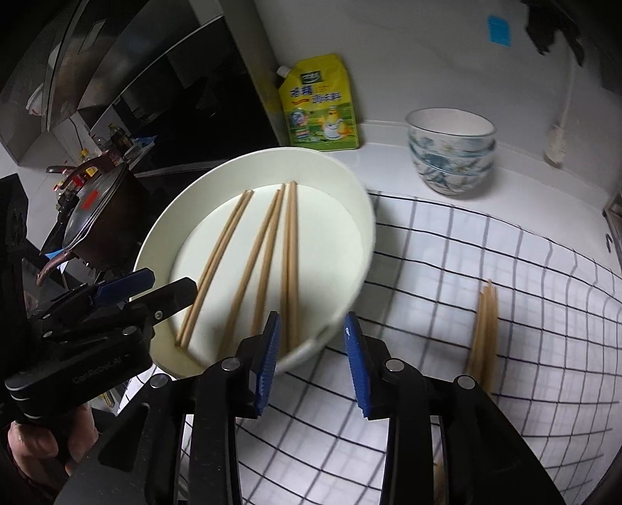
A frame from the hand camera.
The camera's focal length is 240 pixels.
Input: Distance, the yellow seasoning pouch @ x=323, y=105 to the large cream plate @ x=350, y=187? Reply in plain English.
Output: The yellow seasoning pouch @ x=323, y=105 and the large cream plate @ x=350, y=187 are 8.3 inches apart.
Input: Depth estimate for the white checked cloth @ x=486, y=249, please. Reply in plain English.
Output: Measured from the camera, the white checked cloth @ x=486, y=249 is 8.7 inches away.
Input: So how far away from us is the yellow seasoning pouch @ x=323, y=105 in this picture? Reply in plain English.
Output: The camera sees the yellow seasoning pouch @ x=323, y=105 at a depth of 13.1 inches.
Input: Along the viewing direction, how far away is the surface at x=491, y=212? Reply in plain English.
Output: The surface at x=491, y=212 sits 9.9 inches from the camera.
